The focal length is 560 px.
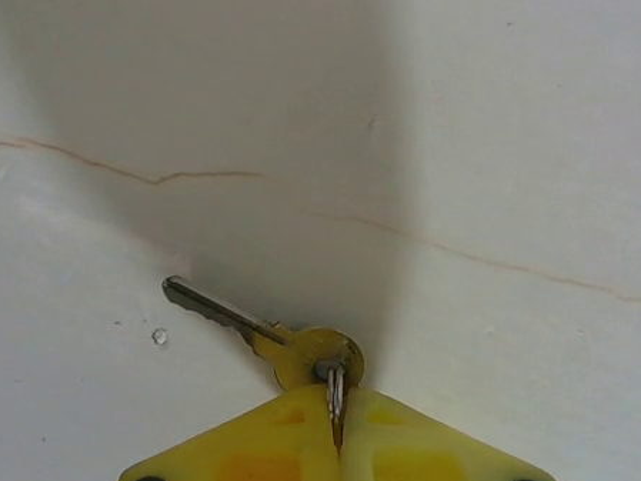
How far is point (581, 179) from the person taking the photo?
8.4 cm

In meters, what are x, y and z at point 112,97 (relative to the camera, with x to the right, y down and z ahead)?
(-0.033, -0.022, 0.087)

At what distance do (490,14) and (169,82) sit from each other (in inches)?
1.94

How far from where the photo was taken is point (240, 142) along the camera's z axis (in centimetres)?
8.7

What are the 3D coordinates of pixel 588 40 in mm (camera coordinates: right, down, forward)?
(39, -29, 79)

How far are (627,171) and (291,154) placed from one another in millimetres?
51

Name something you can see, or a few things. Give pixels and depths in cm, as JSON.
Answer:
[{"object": "key", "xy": [256, 334], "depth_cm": 9.2}]

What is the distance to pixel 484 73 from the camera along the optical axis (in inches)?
3.20

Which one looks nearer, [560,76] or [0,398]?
[560,76]

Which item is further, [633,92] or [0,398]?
[0,398]

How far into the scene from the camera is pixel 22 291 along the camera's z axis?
0.096 metres

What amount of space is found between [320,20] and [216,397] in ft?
0.210

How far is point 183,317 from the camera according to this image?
9.4cm

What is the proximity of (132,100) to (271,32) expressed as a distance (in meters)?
0.024

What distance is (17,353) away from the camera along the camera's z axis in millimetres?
99

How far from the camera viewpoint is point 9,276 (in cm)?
9.5

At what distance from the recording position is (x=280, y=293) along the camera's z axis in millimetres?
92
